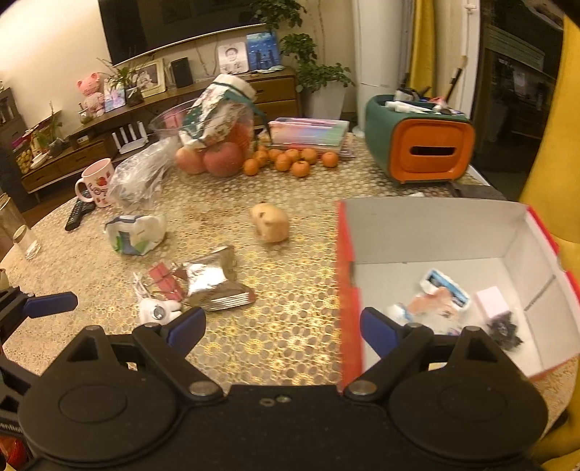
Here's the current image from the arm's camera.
From where this photo was taken, how far away is the printed packet at <444, 294>, in cm? Number only.
29.0
Tell me how far into the scene the small pink block at <493, 303> sits, measured from the camera. (Unit: cm) Number only.
27.3
Tell me the distance between the camera and the worktop at <290, 326>. (Unit: cm) Number only.
31.1
How far is the dark crumpled scrap at <506, 330> from me, looking through this camera, in cm? Number only.
23.0
Determine whether the box at <435, 232> is located at a distance greater than 40 cm from the camera. Return a boolean.
false
Which is the more faraway one, the point at <481, 142> or the point at <186, 178>?
point at <481, 142>
Is it the case that the point at <326, 95> lies farther from the camera than the point at <123, 357>? Return a boolean.
true
